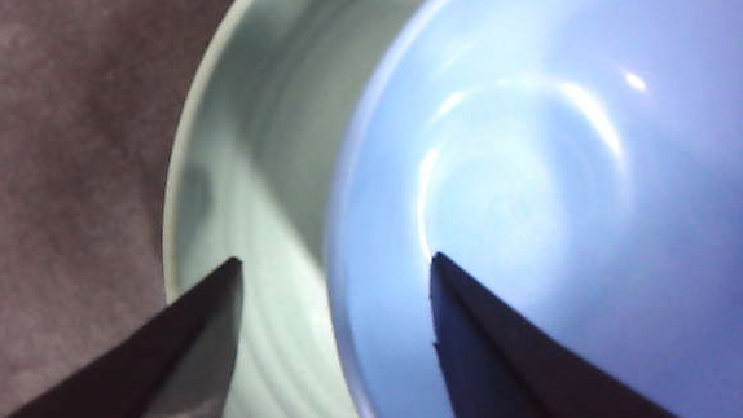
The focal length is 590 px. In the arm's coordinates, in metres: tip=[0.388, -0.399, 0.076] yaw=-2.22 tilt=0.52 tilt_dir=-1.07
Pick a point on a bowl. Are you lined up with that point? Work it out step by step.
Bowl: at (562, 184)
Going straight down, the gripper lands at: (343, 272)
Error right in the picture: about 0.075 m
Error up in the picture: about 0.020 m
Picture right, in the arm's axes = (cos(yaw), sin(yaw)) = (cos(-2.22), sin(-2.22)) = (-0.605, -0.797)
Picture up, in the arm's axes = (-sin(yaw), cos(yaw)) = (0.797, -0.605)
Move = error right * picture right + error up * picture up = 0.075 * (-0.605, -0.797) + 0.020 * (0.797, -0.605) = (-0.029, -0.072) m
New position = tip + move = (0.388, -0.399) + (-0.029, -0.072) = (0.359, -0.471) m
Distance to move = sqrt((-0.029)^2 + (-0.072)^2) = 0.078 m
Lined up (within 0.02 m)? 0.078 >= 0.02, so no
